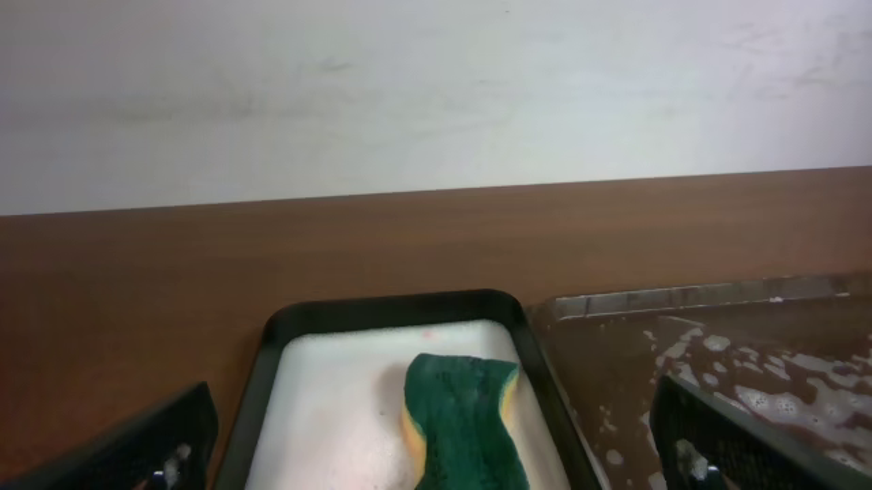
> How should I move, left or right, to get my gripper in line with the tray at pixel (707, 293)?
right
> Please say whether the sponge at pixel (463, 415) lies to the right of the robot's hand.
yes
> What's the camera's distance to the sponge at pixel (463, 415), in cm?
25.8 centimetres
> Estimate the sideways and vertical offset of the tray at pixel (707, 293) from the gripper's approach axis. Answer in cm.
24.5 centimetres right / 14.0 centimetres down
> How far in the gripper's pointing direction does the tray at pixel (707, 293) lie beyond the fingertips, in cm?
26.6 centimetres
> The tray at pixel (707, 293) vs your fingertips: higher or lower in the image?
higher
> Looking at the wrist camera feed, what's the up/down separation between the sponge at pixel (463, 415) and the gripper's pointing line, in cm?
13.0 centimetres down
